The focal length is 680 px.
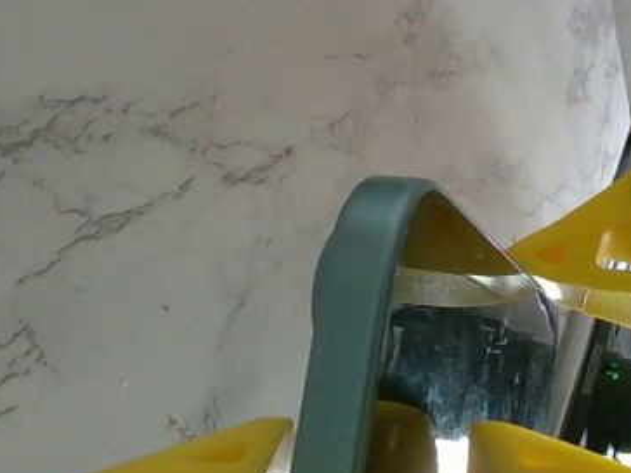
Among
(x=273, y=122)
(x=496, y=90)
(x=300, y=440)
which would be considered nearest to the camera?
(x=300, y=440)

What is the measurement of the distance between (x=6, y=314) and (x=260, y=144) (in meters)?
0.079

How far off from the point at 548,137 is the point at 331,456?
353 mm

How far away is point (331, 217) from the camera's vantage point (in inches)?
8.03

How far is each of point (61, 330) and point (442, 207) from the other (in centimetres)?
8.3

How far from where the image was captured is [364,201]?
0.073 metres

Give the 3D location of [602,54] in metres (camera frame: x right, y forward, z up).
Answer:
(0.220, 0.503, 0.140)

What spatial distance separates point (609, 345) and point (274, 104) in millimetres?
353

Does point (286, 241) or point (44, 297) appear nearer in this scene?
point (44, 297)

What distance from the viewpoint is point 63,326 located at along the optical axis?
132mm

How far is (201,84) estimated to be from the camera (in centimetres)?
16.3

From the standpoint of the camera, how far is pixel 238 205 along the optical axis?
0.171 m

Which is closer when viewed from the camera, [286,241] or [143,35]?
[143,35]

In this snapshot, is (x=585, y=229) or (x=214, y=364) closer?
(x=585, y=229)

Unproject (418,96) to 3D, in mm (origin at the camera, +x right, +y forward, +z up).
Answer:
(39, 252, 52)

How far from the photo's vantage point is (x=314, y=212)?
0.197m

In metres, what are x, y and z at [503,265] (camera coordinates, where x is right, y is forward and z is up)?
(0.033, 0.118, -0.005)

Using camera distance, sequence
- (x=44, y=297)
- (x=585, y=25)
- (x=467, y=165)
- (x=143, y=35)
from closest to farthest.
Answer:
(x=44, y=297) → (x=143, y=35) → (x=467, y=165) → (x=585, y=25)

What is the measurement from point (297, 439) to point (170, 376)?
0.092m

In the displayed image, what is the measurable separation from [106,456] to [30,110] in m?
0.068

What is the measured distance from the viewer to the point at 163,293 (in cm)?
15.1

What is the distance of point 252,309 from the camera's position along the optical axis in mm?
174

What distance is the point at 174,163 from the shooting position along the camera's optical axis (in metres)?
0.155
